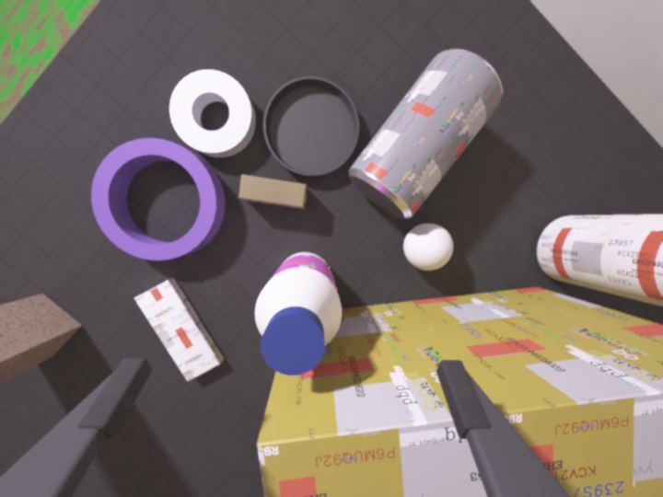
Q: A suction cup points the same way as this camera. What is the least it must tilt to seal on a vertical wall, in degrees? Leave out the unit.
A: 84
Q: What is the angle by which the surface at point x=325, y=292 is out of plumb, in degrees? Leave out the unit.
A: 25
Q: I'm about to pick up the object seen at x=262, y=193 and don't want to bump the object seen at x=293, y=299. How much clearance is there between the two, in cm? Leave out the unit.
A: 4.2
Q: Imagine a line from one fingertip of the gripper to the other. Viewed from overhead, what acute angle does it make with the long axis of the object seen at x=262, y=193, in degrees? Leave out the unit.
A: 7
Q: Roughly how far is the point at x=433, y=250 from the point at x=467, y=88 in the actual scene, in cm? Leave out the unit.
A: 12.3
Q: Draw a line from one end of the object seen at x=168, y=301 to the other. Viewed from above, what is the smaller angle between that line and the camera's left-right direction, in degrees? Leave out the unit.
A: 62
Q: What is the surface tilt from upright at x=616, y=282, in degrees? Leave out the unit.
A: 1
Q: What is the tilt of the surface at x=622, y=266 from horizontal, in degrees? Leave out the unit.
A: 90
